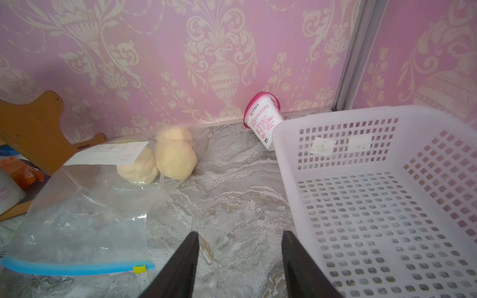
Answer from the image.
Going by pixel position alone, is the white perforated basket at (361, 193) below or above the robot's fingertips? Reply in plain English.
In the picture, the white perforated basket at (361, 193) is above the robot's fingertips.

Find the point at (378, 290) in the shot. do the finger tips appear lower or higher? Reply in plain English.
In the shot, the finger tips appear higher than the point at (378, 290).

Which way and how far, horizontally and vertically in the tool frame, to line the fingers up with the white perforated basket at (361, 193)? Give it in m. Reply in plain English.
Go 0.205 m right and 0.104 m down.

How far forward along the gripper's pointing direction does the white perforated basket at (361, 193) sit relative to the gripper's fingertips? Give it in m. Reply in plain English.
It's 0.157 m.

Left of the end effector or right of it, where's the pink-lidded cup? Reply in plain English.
right

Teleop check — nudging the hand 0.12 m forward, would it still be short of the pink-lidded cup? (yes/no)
yes

